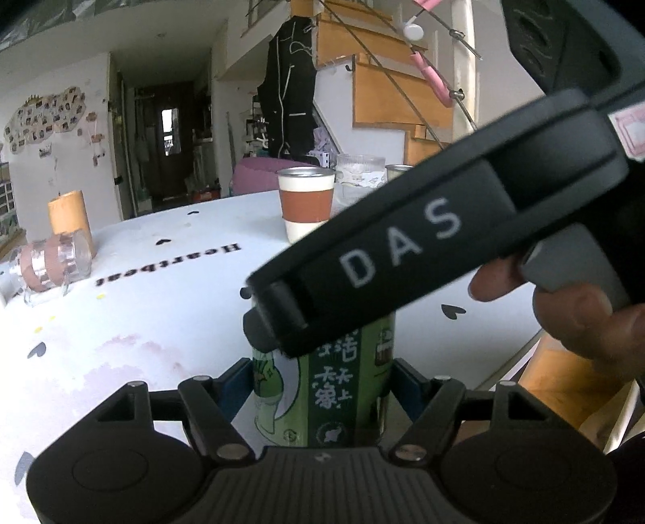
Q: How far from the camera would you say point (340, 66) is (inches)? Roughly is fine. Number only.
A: 29
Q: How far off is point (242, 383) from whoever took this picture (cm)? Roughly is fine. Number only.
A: 12
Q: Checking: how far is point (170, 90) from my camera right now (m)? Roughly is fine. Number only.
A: 3.10
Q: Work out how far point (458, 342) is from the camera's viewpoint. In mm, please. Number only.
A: 230
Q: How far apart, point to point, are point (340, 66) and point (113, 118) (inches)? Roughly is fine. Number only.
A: 94
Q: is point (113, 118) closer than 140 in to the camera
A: Yep
